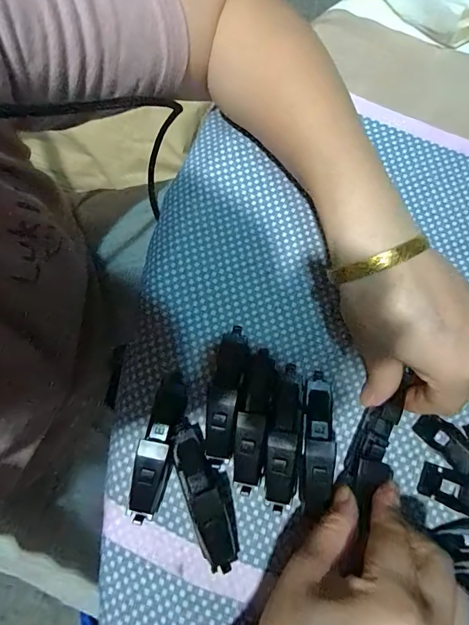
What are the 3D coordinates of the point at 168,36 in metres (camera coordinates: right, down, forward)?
(-0.039, -0.163, 0.217)

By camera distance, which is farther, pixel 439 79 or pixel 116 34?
pixel 439 79

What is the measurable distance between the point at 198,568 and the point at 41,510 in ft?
1.036

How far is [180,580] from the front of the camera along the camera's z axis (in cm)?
25.5

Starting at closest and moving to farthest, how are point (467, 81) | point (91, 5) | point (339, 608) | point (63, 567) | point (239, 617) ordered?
point (339, 608), point (91, 5), point (239, 617), point (467, 81), point (63, 567)

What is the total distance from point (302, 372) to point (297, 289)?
5.4 centimetres

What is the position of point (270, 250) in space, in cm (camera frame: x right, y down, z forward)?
(2.6, -4.5, 27.4)

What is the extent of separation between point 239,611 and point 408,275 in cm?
21.3

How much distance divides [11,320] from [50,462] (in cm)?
30.8

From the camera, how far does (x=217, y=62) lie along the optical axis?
234 mm

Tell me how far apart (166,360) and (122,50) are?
0.617 ft

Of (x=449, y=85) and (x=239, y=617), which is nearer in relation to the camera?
(x=239, y=617)

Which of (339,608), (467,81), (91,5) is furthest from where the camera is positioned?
(467,81)

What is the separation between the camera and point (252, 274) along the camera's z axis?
272 mm

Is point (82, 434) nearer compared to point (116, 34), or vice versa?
point (116, 34)

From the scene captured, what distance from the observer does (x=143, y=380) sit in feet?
0.877

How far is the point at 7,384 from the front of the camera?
28.3 centimetres

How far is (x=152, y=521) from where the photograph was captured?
0.845 feet

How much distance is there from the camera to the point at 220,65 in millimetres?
234

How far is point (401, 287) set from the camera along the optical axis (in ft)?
0.600

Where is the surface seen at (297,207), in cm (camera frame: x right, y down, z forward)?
(4.6, -7.7, 27.7)

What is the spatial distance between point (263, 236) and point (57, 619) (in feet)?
3.773

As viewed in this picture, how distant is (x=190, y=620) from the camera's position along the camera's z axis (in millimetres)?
253
